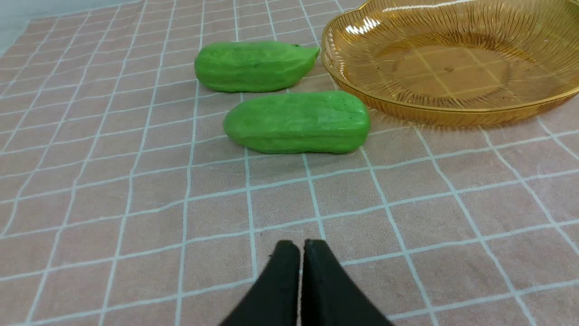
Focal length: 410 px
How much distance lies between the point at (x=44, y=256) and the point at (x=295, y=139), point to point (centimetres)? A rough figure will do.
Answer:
20
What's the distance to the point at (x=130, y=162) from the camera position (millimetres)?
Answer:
352
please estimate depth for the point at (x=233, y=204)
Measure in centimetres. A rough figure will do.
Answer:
30
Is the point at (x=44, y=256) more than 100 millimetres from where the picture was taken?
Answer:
Yes
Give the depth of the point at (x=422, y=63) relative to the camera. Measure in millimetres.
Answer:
420
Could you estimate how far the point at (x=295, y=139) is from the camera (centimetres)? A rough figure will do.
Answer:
31
